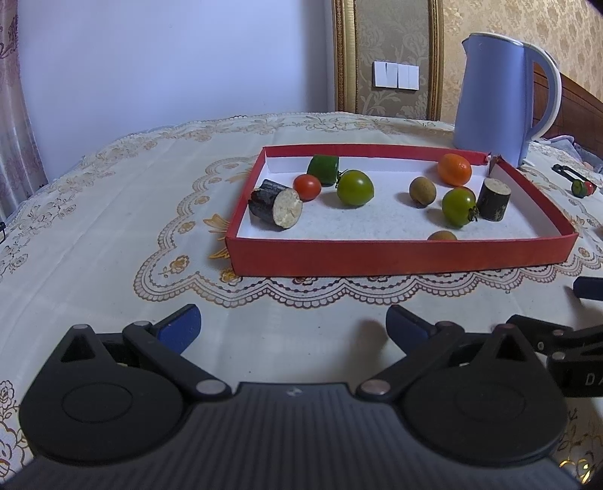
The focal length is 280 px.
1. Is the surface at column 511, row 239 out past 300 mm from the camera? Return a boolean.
False
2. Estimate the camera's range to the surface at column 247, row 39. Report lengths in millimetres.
746 mm.
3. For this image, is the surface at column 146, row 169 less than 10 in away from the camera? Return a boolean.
False
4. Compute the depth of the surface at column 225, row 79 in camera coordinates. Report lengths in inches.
32.1 in.
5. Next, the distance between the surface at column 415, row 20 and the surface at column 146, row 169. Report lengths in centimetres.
94.3 cm.
